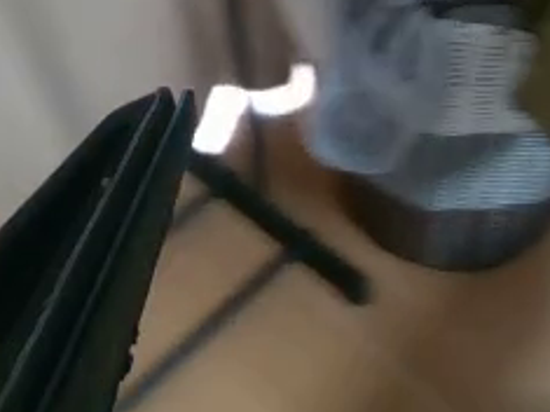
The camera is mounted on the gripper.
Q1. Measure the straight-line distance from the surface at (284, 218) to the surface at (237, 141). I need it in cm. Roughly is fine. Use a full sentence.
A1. The distance of the surface at (284, 218) from the surface at (237, 141) is about 17cm.

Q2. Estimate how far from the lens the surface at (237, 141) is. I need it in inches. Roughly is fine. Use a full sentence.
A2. From the viewpoint of this photo, the surface at (237, 141) is 48in away.

